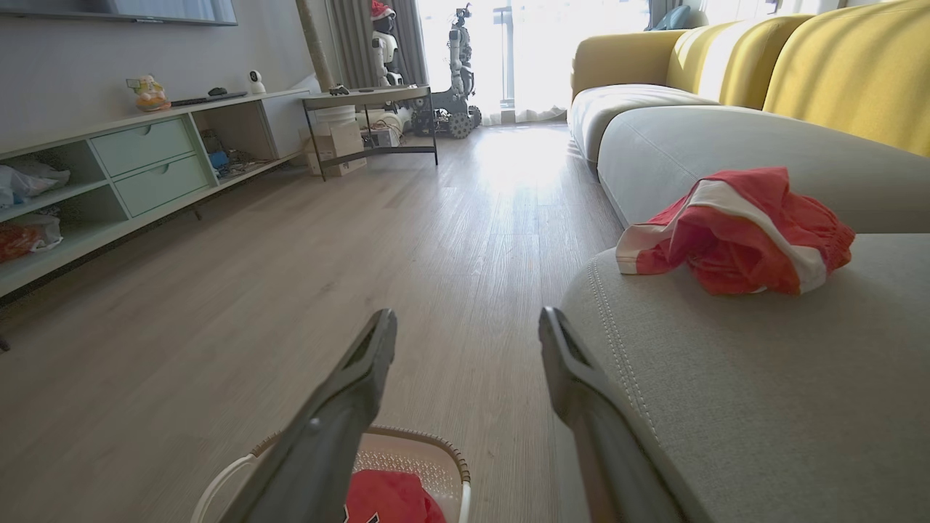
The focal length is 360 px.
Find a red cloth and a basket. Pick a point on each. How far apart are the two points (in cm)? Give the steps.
Red cloth: at (757, 237), depth ≈ 26.5 cm
Basket: at (395, 449), depth ≈ 46.3 cm
Gap across the image ≈ 40.0 cm
Depth gap = 46.3 − 26.5 = 19.8 cm
Distance = √(gap across the image² + depth gap²) = √(40.0² + 19.8²) = 44.6 cm
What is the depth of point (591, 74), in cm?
249.6
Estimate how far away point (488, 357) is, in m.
0.803
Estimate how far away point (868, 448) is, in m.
0.202
